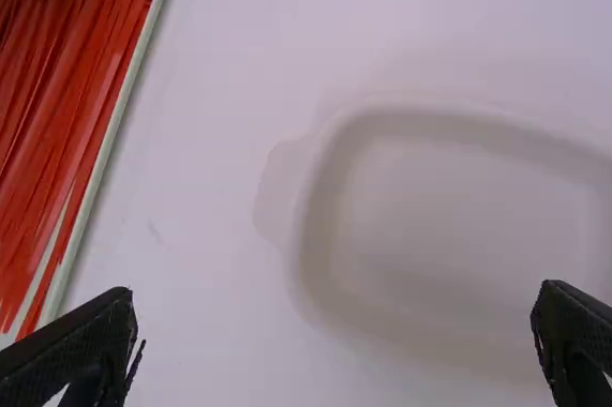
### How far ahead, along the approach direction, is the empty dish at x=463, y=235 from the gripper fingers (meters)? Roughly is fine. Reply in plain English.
To be level with the empty dish at x=463, y=235, the gripper must still advance 0.14 m.

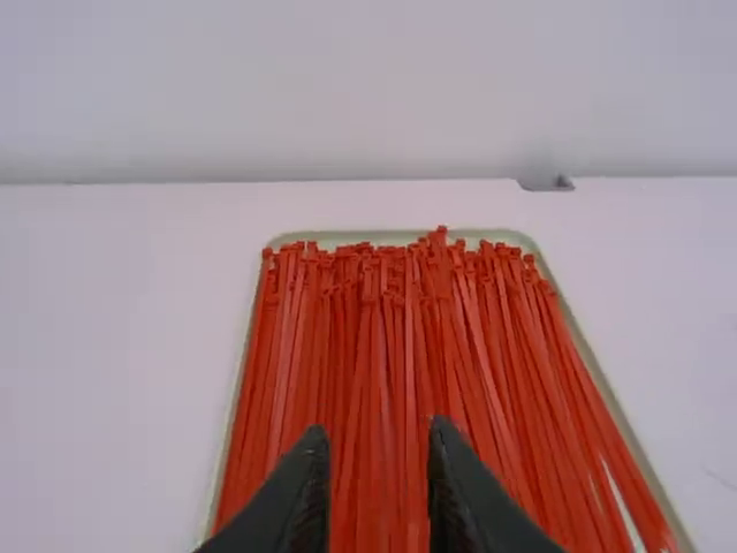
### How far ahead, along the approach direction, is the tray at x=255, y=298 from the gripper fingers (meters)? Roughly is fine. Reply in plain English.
To be level with the tray at x=255, y=298, the gripper must still advance 0.26 m.

